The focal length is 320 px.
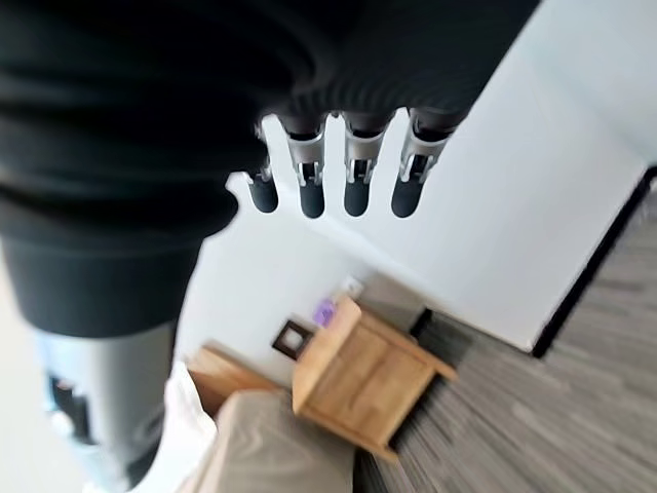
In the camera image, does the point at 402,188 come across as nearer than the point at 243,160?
No

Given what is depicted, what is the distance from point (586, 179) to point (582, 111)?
0.560ft

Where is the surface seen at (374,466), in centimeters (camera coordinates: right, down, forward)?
(22.3, 75.6, 121.0)

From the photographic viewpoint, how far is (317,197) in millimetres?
180

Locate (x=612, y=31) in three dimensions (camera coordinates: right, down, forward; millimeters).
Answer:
(609, -469, 657)

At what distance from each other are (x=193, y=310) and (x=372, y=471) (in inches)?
36.11

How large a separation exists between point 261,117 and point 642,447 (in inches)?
35.19

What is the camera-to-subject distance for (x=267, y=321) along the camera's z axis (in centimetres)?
138.5

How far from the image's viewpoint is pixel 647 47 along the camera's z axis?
0.646 metres

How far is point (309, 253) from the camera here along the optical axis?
1.374m

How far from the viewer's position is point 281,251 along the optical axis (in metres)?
1.357

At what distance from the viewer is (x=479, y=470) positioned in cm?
85.5

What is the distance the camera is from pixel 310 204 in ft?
0.602

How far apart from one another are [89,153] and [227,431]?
109.1 centimetres

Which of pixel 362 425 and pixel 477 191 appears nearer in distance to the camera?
pixel 477 191

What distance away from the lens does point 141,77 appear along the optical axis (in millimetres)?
52

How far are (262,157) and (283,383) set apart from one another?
1462mm

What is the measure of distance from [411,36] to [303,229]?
1.294 m

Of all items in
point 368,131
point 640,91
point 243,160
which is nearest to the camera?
point 243,160

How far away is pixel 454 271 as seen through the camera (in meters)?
0.850

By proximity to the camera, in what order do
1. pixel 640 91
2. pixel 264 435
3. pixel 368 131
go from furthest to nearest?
pixel 264 435 → pixel 640 91 → pixel 368 131

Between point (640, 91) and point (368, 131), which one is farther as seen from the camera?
point (640, 91)

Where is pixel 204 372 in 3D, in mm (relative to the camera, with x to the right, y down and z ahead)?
(-440, 449, 1327)
